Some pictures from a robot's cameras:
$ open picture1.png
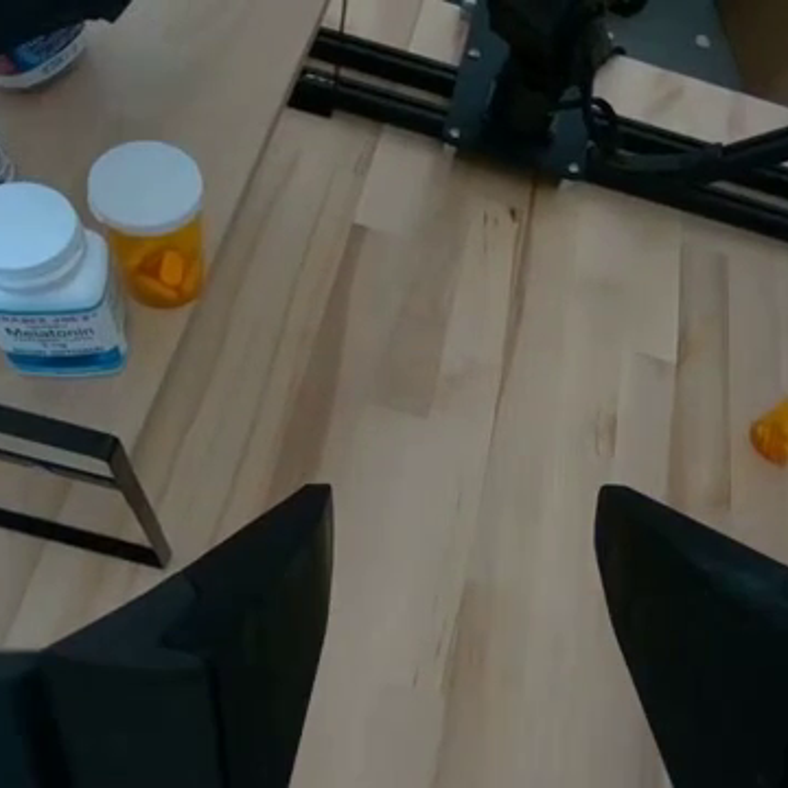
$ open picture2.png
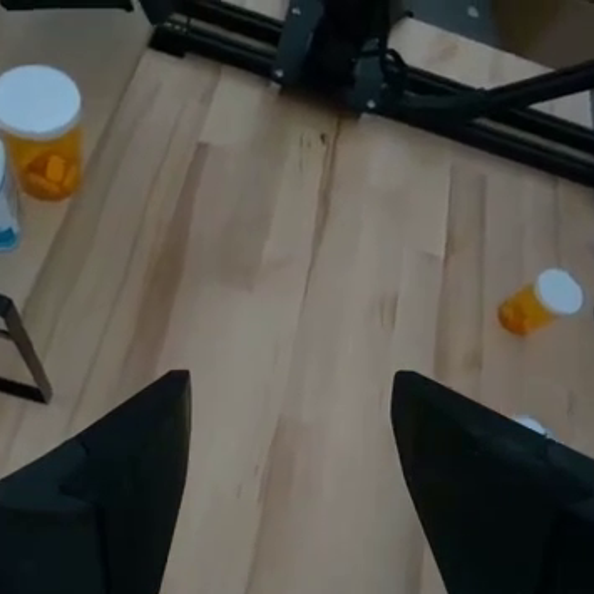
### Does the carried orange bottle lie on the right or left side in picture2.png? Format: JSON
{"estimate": "left"}

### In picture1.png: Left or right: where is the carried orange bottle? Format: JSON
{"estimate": "left"}

